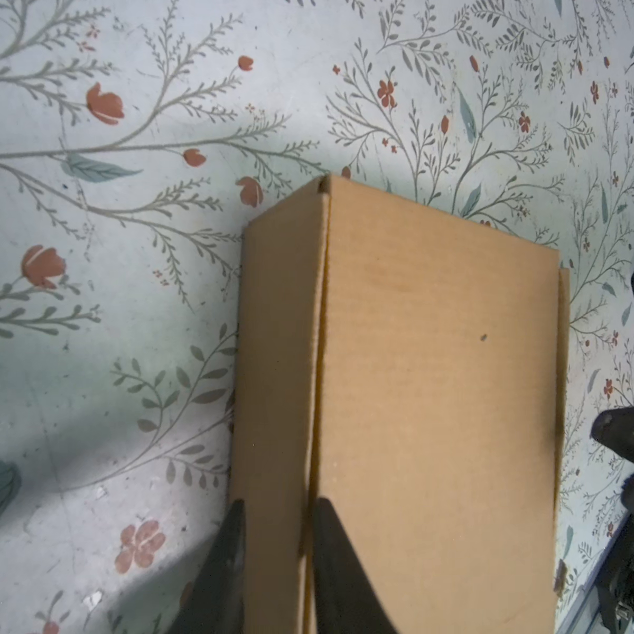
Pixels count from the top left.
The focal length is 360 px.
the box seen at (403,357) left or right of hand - Right.
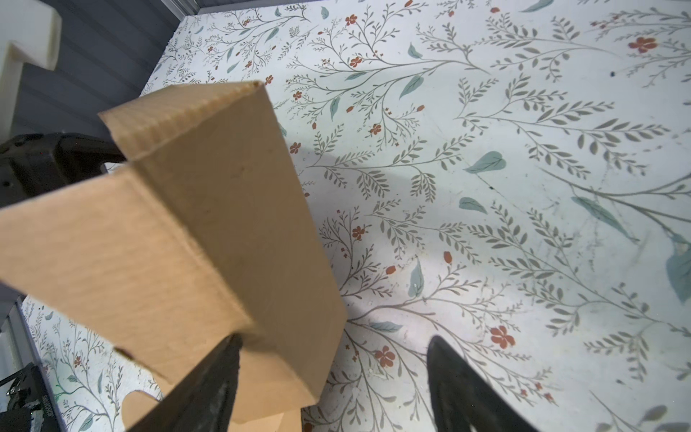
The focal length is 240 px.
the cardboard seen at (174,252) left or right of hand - Left.
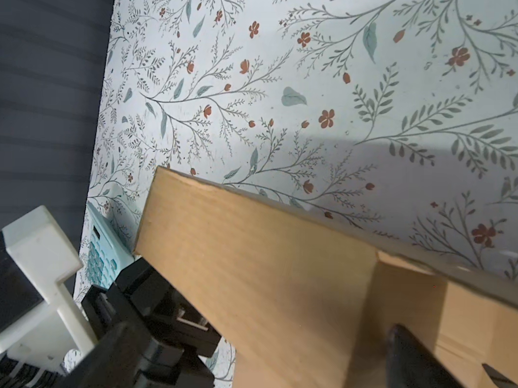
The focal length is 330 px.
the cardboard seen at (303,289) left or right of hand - Right.
